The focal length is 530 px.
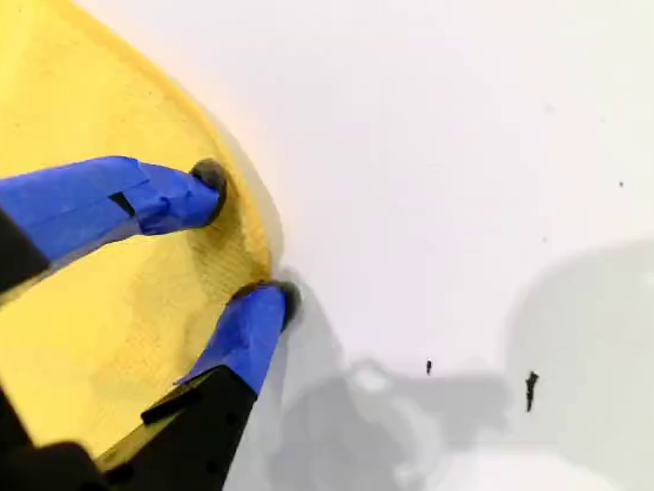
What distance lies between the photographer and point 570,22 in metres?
0.143

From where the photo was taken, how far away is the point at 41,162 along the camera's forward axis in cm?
18.2

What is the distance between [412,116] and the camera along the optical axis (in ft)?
0.507

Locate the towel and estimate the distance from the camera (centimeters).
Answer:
(80, 342), 17.8 centimeters

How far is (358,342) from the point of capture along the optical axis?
0.160 m

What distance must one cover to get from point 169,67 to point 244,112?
32 mm

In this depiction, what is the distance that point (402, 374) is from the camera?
0.157 m

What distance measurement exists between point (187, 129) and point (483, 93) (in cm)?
9.3

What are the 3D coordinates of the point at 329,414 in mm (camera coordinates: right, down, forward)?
(1, 52, 164)

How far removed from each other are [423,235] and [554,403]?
5.7cm

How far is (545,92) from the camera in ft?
0.476

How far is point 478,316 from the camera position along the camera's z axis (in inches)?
5.92

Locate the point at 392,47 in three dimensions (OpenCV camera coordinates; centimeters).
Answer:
(1.9, -5.8, 15.6)

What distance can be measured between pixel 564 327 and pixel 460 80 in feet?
0.241

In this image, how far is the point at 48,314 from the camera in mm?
182
